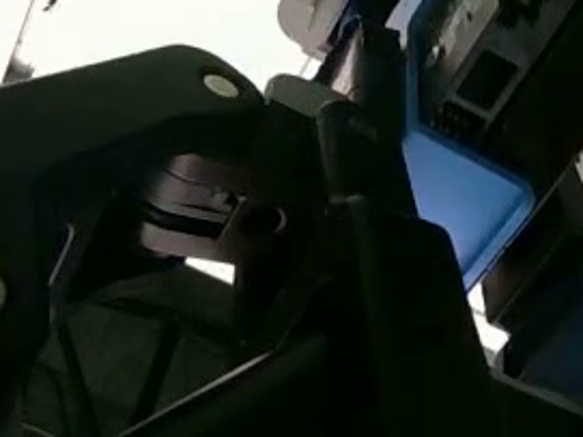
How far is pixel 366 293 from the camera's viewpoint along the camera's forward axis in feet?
0.267

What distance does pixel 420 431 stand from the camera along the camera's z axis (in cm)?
6.9

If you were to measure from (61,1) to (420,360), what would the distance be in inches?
9.35

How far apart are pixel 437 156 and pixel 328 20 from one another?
0.152 m

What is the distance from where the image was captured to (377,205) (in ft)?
0.312

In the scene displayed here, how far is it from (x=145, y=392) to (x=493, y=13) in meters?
1.312

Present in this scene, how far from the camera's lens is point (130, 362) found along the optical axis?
1.430 m

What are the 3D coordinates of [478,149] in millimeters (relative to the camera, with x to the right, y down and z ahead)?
(26, -10, 116)

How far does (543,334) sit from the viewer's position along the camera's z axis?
0.120 meters

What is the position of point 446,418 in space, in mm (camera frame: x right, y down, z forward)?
(13, 17, 72)

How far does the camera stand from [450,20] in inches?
4.86

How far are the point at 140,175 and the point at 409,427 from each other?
4.4 centimetres

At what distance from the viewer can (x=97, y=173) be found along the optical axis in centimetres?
9.0

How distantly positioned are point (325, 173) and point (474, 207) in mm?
26

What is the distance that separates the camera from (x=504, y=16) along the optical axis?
10.7cm

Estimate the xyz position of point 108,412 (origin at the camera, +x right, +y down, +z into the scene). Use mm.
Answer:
(-285, 305, 1414)

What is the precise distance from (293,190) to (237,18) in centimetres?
17.7

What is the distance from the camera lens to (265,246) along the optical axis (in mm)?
112
